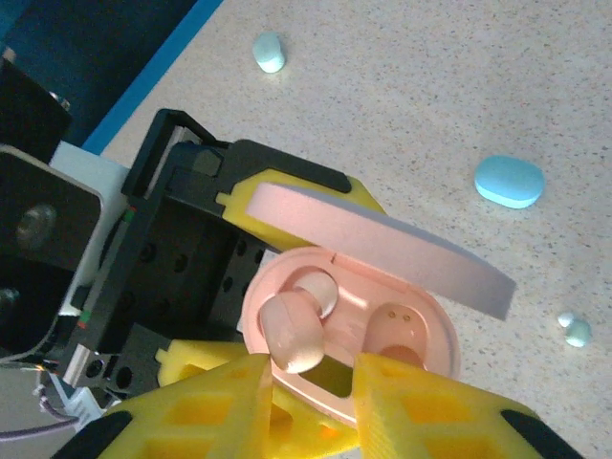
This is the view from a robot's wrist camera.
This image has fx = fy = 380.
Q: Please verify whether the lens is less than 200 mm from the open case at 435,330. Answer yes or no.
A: yes
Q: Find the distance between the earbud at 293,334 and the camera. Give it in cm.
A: Close to 8.9 cm.
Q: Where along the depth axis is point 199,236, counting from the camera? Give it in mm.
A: Approximately 133 mm.
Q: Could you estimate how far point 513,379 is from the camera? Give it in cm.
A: Roughly 31.0 cm from the viewpoint.
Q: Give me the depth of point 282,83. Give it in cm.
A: Its depth is about 51.9 cm.
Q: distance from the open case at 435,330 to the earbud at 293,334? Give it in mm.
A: It's about 36 mm.
